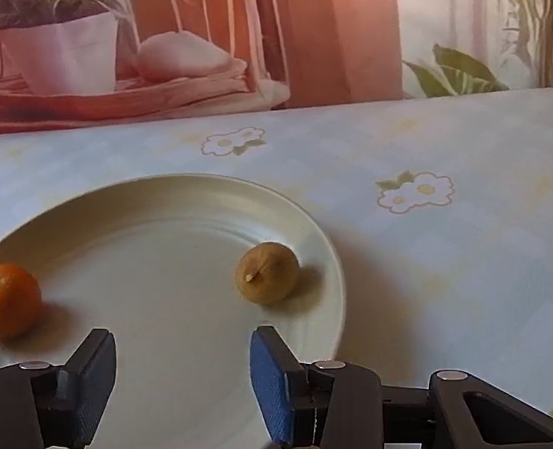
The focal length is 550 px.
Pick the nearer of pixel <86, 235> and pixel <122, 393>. pixel <122, 393>
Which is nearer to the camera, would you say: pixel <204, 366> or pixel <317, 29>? pixel <204, 366>
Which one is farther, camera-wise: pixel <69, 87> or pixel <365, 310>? pixel <69, 87>
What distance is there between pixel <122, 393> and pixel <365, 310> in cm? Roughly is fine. 11
